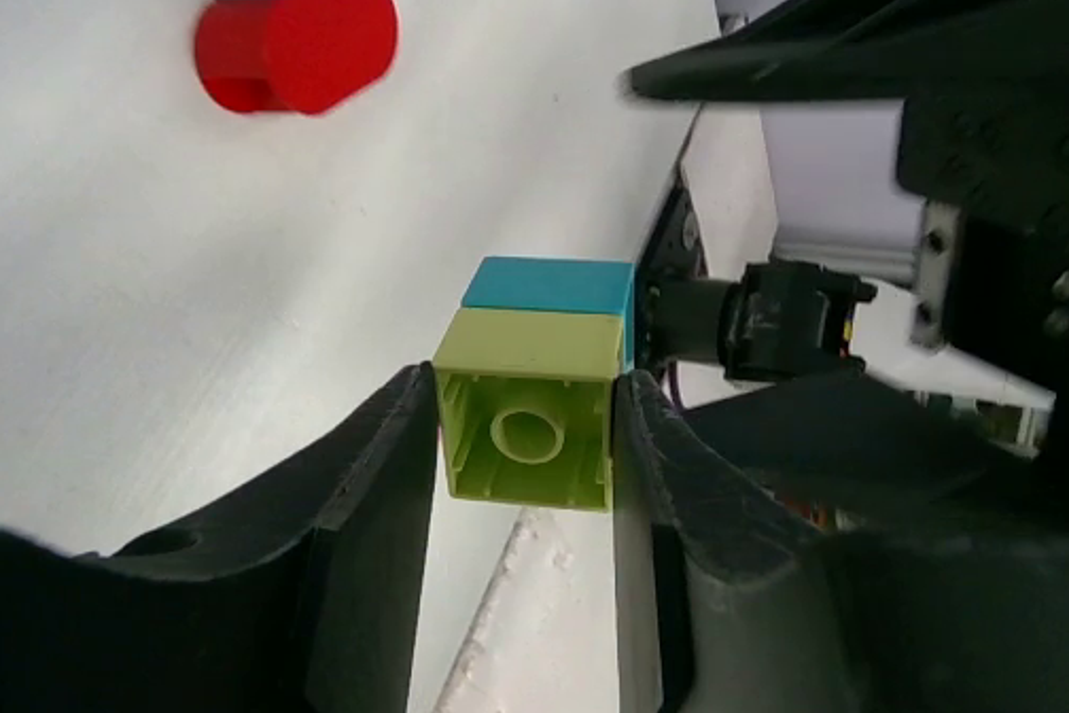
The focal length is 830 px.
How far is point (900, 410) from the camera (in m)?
0.201
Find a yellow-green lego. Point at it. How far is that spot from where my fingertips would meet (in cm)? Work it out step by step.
Where the fingertips would meet: pixel (517, 387), depth: about 14.9 cm
Yellow-green lego: pixel (524, 376), depth: about 13.9 cm
Ahead = object depth - fingertip depth = 13.9 - 14.9 = -1.0 cm
Right of the fingertips: about 0.2 cm
Down from the fingertips: about -0.3 cm
Straight-line distance = sqrt(ahead^2 + right^2 + down^2) = sqrt((-1.0)^2 + 0.2^2 + (-0.3)^2) = 1.1 cm
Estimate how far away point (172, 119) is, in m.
0.248
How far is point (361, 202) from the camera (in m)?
0.326
